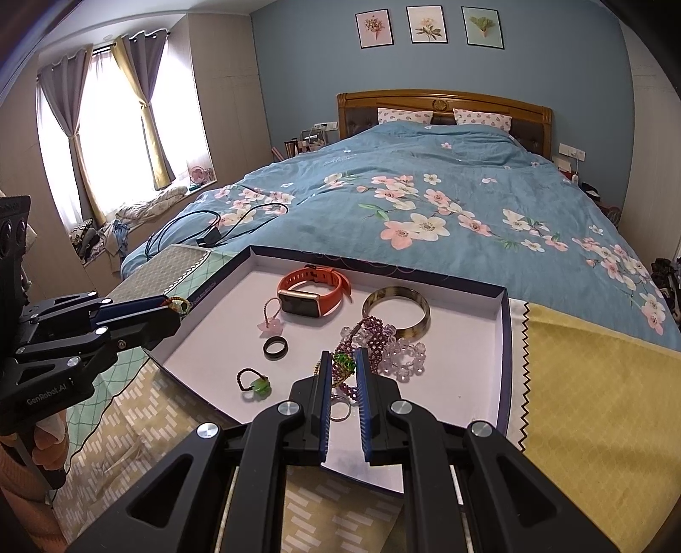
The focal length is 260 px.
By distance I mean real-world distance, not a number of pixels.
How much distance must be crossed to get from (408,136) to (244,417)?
1845 millimetres

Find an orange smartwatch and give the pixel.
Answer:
(312, 293)

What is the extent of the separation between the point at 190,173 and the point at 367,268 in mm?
2659

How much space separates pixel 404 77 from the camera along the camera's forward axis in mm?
1548

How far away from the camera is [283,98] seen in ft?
6.96

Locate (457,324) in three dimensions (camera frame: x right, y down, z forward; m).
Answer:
(0.105, 0.027, 0.221)

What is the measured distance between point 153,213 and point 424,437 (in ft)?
7.54

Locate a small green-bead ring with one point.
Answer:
(254,382)

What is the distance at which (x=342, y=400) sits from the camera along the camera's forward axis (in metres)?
0.18

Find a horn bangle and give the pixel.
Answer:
(396, 310)

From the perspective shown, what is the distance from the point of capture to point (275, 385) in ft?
0.64

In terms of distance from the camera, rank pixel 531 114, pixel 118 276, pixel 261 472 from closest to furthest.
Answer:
pixel 261 472 < pixel 531 114 < pixel 118 276

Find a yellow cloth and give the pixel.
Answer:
(596,404)

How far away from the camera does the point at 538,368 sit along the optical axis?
0.17 m

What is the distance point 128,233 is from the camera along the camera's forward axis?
148.3cm

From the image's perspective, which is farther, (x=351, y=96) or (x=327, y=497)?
(x=351, y=96)

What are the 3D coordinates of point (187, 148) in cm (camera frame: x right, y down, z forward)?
(-154.5, -146.2, 196.8)

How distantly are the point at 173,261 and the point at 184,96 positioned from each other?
2460 mm

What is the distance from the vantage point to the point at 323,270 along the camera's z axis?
0.905 ft

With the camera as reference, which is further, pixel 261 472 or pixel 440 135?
pixel 440 135

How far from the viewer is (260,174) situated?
3.770 ft

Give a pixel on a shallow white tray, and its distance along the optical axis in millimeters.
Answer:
(468, 382), 175 millimeters

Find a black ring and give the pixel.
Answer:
[275,347]
